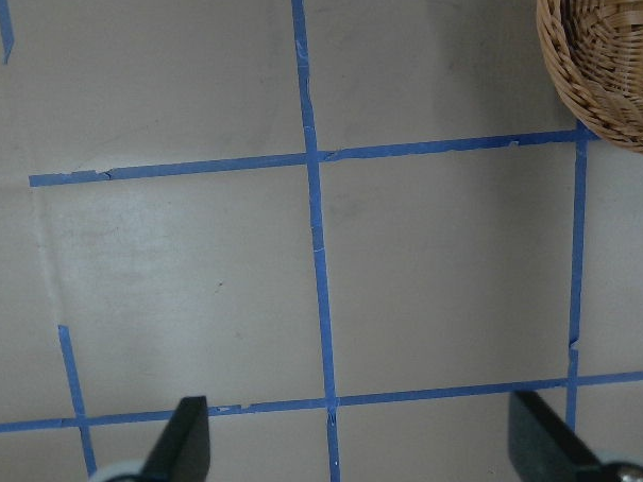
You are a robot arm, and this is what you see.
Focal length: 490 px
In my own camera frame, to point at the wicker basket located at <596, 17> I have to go up.
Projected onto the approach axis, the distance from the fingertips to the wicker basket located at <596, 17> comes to 26.1 cm.
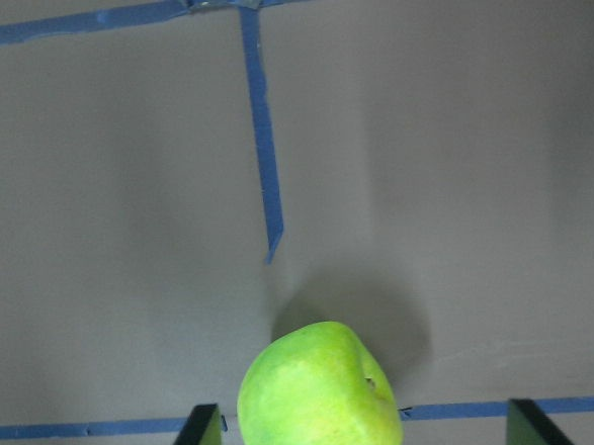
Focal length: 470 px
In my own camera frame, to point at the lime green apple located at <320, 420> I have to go down.
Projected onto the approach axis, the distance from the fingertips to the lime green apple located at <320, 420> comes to 4.3 cm.
